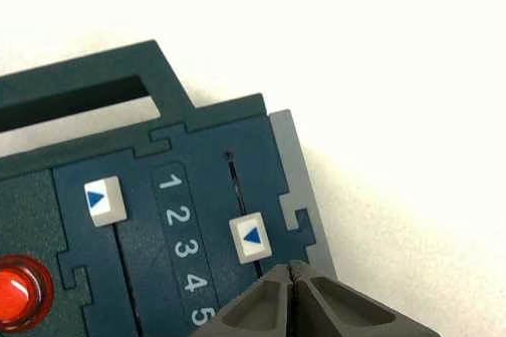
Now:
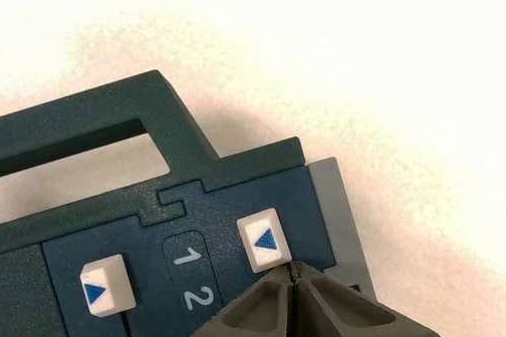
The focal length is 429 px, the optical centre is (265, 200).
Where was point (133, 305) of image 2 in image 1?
[124, 217]
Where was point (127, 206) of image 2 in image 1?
[124, 141]
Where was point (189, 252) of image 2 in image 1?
[172, 178]
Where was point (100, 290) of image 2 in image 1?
[100, 196]
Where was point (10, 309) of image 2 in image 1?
[21, 222]
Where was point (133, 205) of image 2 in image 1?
[129, 140]
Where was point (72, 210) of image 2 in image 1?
[79, 143]
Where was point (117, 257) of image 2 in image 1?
[114, 178]
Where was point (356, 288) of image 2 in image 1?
[305, 211]
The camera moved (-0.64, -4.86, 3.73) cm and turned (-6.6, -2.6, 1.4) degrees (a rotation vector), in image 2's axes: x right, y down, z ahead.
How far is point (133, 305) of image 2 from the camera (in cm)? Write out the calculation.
In image 1: (124, 217)
Lens distortion: small
Without the rotation = (124, 217) rotated by (6.6, 2.6, -1.4) degrees = (145, 171)
Shift in y = 171 − 305 = -134 px
Pixels from centre = 171 − 200 = -29 px
Depth = (focal length × move down − pixels from centre × move ahead) ÷ shift = (429 × (-4.86) − (-29) × 3.73) ÷ (-134) = (-2084.94 − (-108.17)) ÷ (-134) = -1976.77 ÷ (-134) = 14.8 cm
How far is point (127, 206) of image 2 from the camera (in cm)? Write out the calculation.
In image 1: (124, 141)
Lens distortion: small
Without the rotation = (124, 141) rotated by (6.6, 2.6, -1.4) degrees = (140, 94)
Shift in y = 94 − 206 = -112 px
Pixels from centre = 94 − 200 = -106 px
Depth = (focal length × move down − pixels from centre × move ahead) ÷ shift = (429 × (-4.86) − (-106) × 3.73) ÷ (-112) = (-2084.94 − (-395.38)) ÷ (-112) = -1689.56 ÷ (-112) = 15.1 cm
